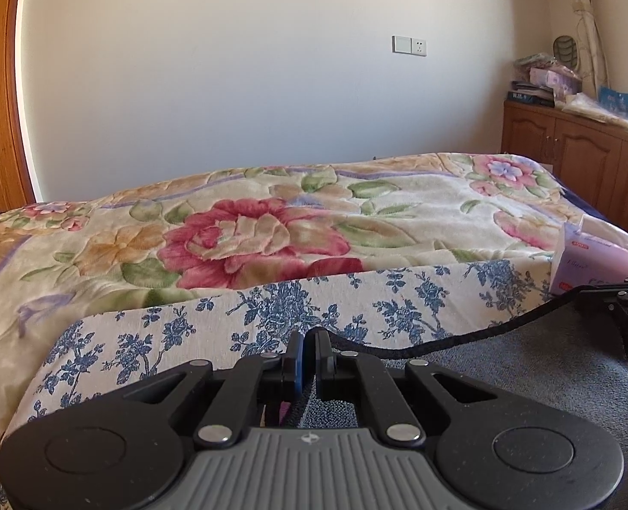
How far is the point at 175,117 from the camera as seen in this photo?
1216mm

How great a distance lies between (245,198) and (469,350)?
45.4 centimetres

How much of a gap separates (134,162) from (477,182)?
1384mm

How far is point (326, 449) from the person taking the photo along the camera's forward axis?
54 millimetres

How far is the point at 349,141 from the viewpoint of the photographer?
139.3cm

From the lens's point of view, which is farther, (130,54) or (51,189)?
(51,189)

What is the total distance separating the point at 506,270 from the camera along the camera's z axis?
301 mm

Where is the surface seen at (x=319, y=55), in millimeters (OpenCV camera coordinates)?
(24, -867, 1187)

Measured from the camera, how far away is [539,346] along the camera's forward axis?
19.7 cm

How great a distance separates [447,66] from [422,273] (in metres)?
1.448

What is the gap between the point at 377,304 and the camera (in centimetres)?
27.0

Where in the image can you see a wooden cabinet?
(587, 162)

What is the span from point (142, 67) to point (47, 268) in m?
1.153

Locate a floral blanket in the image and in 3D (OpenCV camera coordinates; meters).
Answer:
(244, 239), at (-0.096, -0.022, 0.436)

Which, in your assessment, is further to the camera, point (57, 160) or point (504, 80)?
point (504, 80)

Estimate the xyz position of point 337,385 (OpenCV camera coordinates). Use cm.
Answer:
(0.7, 4.0, 9.3)

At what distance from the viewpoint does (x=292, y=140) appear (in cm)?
135.7

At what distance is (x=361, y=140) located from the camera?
1.401 metres

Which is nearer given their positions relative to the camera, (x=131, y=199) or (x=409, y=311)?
(x=409, y=311)

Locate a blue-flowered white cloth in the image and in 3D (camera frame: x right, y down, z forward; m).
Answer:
[265,307], at (-0.041, 0.045, 0.270)

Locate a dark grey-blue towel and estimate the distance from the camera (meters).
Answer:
(536, 367), 0.178 meters
